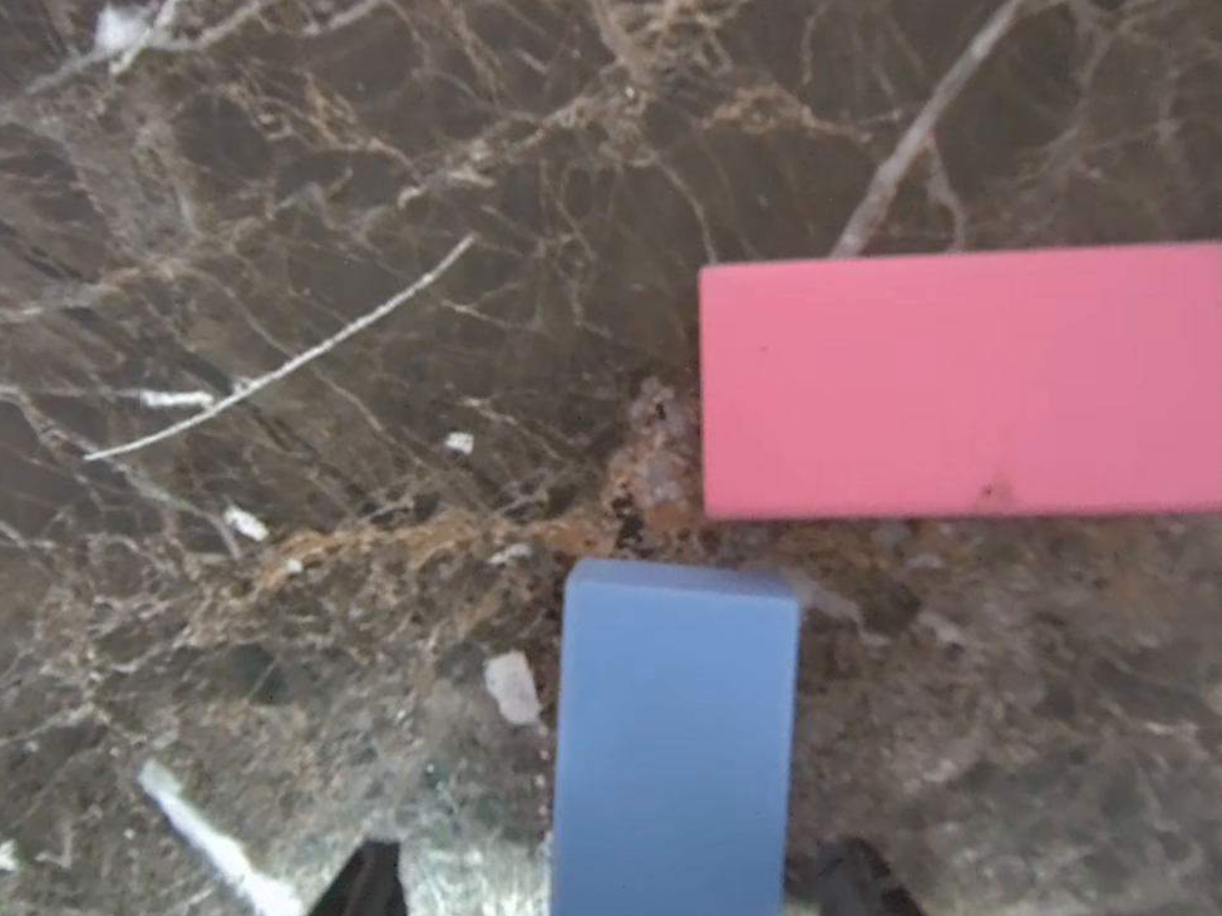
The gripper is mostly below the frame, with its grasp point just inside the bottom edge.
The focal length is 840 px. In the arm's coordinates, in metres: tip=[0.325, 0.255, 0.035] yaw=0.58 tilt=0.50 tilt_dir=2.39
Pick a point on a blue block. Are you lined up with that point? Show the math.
Blue block: pixel (670, 828)
Spot straight below the gripper: (618, 861)
Error right in the picture ≈ 0.006 m
Error up in the picture ≈ 0.004 m
Picture right, in the arm's axes = (cos(yaw), sin(yaw)) = (cos(0.58), sin(0.58)) = (0.836, 0.548)
Picture up, in the arm's axes = (-sin(yaw), cos(yaw)) = (-0.548, 0.836)
Move = error right · picture right + error up · picture up = 0.006 · (0.836, 0.548) + 0.004 · (-0.548, 0.836) = (0.003, 0.007) m
Goal = tip + move = (0.325, 0.255) + (0.003, 0.007) = (0.328, 0.262) m
Length of the move = √(0.003² + 0.007²) = 0.008 m
Lined up (within 0.02 m)? 0.008 < 0.02, so yes
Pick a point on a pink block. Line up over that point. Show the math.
Pink block: pixel (966, 382)
Spot straight below the gripper: (618, 861)
Error right in the picture ≈ 0.041 m
Error up in the picture ≈ 0.055 m
Picture right, in the arm's axes = (cos(yaw), sin(yaw)) = (cos(0.58), sin(0.58)) = (0.836, 0.548)
Picture up, in the arm's axes = (-sin(yaw), cos(yaw)) = (-0.548, 0.836)
Move = error right · picture right + error up · picture up = 0.041 · (0.836, 0.548) + 0.055 · (-0.548, 0.836) = (0.004, 0.068) m
Goal = tip + move = (0.325, 0.255) + (0.004, 0.068) = (0.329, 0.323) m
Length of the move = √(0.004² + 0.068²) = 0.068 m
Lined up before moving (within 0.02 m)? 0.068 ≥ 0.02, so no
